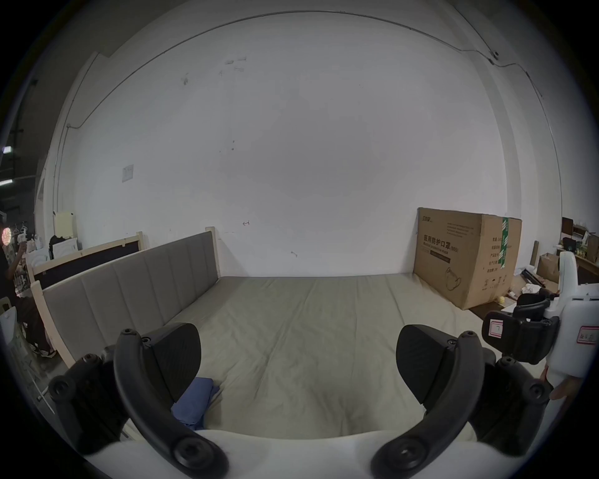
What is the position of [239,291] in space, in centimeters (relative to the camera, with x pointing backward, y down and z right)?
(-102.2, 31.3, -37.3)

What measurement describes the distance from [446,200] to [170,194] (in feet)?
7.282

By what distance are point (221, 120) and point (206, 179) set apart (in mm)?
473

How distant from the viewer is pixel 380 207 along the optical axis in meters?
1.124

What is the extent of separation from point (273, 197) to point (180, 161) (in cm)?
85.3

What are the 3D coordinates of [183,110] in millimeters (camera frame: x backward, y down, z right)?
(-1033, -1114, -998)

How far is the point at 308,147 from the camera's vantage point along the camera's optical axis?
3.524 feet

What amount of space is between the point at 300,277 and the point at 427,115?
161.7 centimetres

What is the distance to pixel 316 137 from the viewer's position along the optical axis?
41.51 inches

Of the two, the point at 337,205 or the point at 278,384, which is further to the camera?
the point at 337,205

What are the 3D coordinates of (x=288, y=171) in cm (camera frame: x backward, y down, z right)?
(-111.7, -45.5, -7.3)

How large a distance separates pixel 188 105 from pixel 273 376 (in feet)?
6.189

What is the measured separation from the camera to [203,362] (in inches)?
17.62

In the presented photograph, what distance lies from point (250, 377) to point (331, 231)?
38.06 inches

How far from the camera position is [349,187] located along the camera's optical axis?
111.4 centimetres

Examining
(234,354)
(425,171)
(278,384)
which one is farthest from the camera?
(425,171)

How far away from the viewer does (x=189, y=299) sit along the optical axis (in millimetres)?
836

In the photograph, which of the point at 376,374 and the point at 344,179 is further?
the point at 344,179

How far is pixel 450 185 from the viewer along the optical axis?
3.344ft

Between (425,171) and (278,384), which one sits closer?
(278,384)

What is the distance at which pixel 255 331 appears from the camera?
25.45 inches

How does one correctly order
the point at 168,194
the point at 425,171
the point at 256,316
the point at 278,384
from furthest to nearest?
the point at 168,194 → the point at 425,171 → the point at 256,316 → the point at 278,384

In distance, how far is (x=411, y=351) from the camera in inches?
2.57
